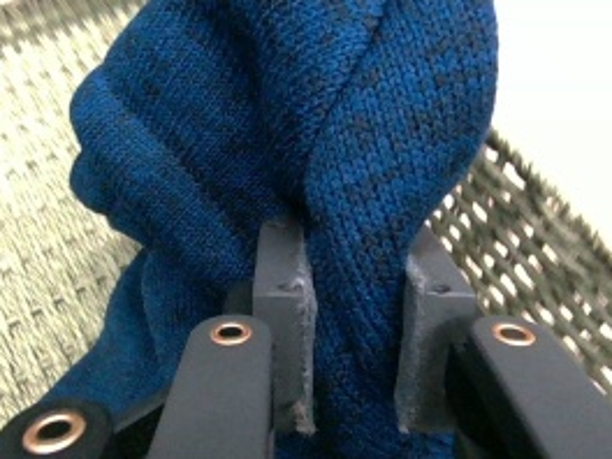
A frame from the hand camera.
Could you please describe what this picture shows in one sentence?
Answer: A close-up view shows a dark gripper with a bunched-up blue knitted fabric between its fingers, above a light, woven-looking surface.
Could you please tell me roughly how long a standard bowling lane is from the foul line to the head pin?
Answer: A standard bowling lane is about 18 metres (60 feet) from the foul line to the head pin.
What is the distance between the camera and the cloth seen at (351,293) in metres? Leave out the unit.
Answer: 0.088
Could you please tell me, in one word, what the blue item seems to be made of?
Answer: Fabric
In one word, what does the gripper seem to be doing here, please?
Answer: Grasping
